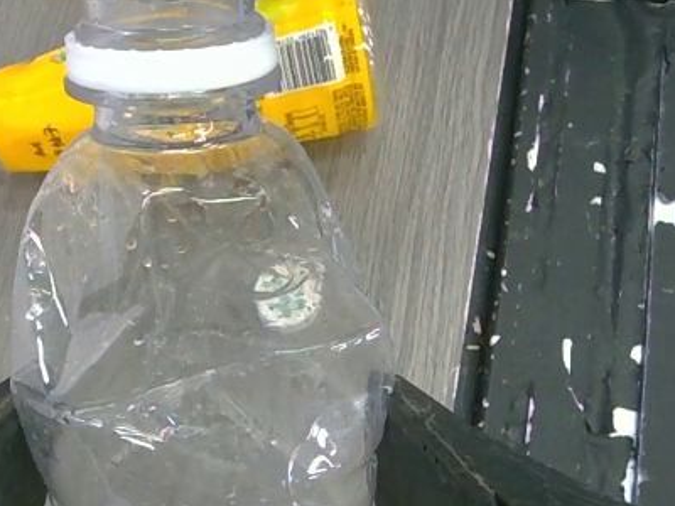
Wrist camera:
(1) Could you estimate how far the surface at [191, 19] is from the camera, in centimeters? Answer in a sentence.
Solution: From the viewpoint of this photo, the surface at [191, 19] is 9.3 cm away.
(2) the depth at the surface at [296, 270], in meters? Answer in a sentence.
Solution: The surface at [296, 270] lies at roughly 0.106 m from the camera.
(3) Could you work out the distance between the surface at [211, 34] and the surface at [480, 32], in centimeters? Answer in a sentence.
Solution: In the real scene, the surface at [211, 34] and the surface at [480, 32] are separated by 30.9 cm, point to point.
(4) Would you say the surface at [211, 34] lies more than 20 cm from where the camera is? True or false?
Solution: false
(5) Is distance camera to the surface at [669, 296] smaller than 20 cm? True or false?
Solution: false
